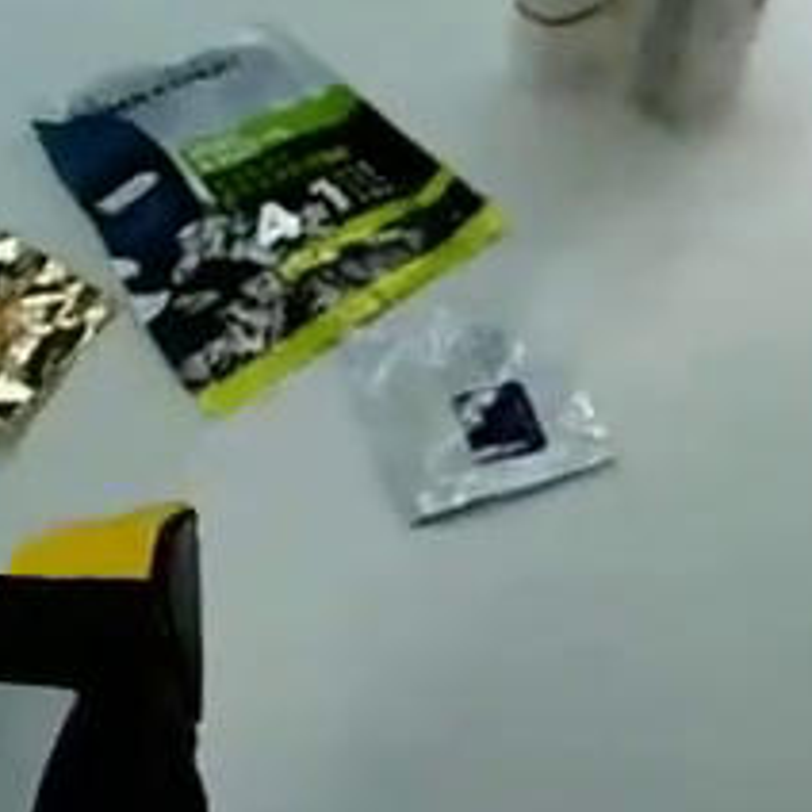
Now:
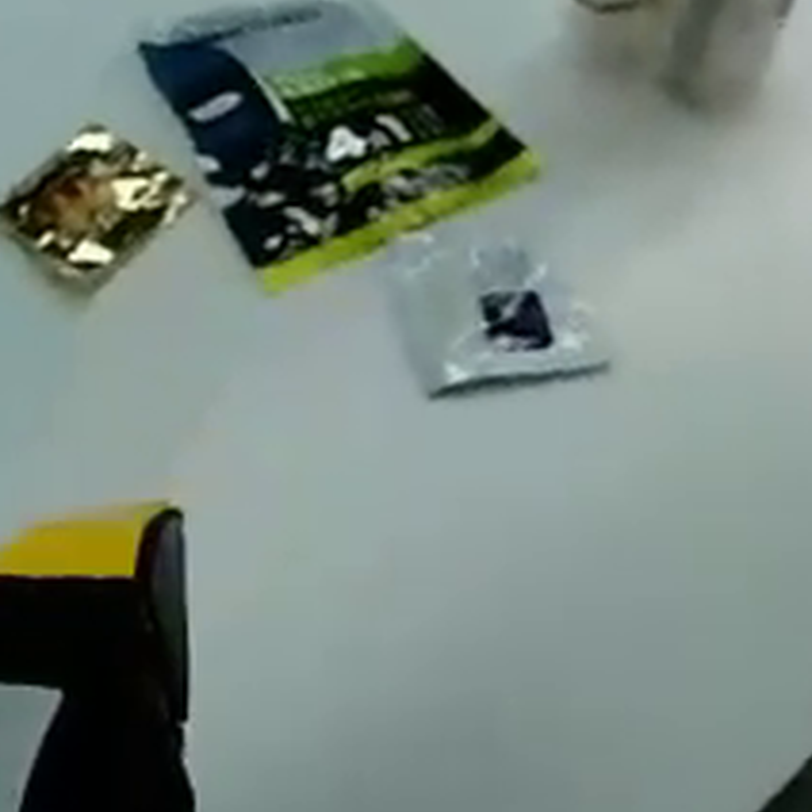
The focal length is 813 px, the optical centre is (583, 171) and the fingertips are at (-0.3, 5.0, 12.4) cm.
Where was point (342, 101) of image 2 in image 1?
[269, 169]
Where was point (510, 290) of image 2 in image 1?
[486, 383]
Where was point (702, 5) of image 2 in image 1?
[671, 10]
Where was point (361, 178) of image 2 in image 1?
[301, 263]
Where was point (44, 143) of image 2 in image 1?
out of view
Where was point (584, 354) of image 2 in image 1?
[582, 454]
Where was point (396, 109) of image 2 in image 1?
[331, 171]
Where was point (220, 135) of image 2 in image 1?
[134, 231]
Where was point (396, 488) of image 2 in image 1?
[388, 642]
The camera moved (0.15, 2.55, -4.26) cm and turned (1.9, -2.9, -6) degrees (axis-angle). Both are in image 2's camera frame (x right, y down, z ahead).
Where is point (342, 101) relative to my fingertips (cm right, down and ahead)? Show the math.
Match in image 1: (269, 169)
Lens distortion: noticeable, but triangulation still works here
Corrected for the turn = (269, 169) rotated by (-1.9, 2.9, 6) degrees = (316, 166)
Parallax in y = 166 - 101 = 65 px
Pixels from centre = 166 - 171 = -5 px
Depth = (focal length * move down - pixels from centre * move ahead) / parallax = (813 * 2.55 - (-5) * (-4.26)) / 65 = (2073.15 - 21.3) / 65 = 2051.85 / 65 = 31.6 cm
Right of the camera: about -9.7 cm
Down from the camera: about -2.8 cm
Offset = (right, down, depth) - fingertips = (-9.7, -2.8, 31.6) - (-0.3, 5.0, 12.4) = (-9.4, -7.8, 19.2) cm
Would closing now pinch that exact spot? no
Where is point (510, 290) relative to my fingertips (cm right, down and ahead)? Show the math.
Match in image 1: (486, 383)
Lens distortion: small
Corrected for the turn = (486, 383) rotated by (-1.9, 2.9, 6) degrees = (504, 402)
Parallax in y = 402 - 290 = 112 px
Pixels from centre = 402 - 171 = 231 px
Depth = (focal length * move down - pixels from centre * move ahead) / parallax = (813 * 2.55 - 231 * (-4.26)) / 112 = (2073.15 - (-984.06)) / 112 = 3057.21 / 112 = 27.3 cm
Right of the camera = (x - centre x) * depth / focal length = (510 - 583) * 27.3 / 813 = -2.5 cm
Down from the camera = (y - centre y) * depth / focal length = (290 - 171) * 27.3 / 813 = 4.0 cm
Offset = (right, down, depth) - fingertips = (-2.5, 4.0, 27.3) - (-0.3, 5.0, 12.4) = (-2.2, -1.0, 14.9) cm
Would closing now pinch that exact spot? no
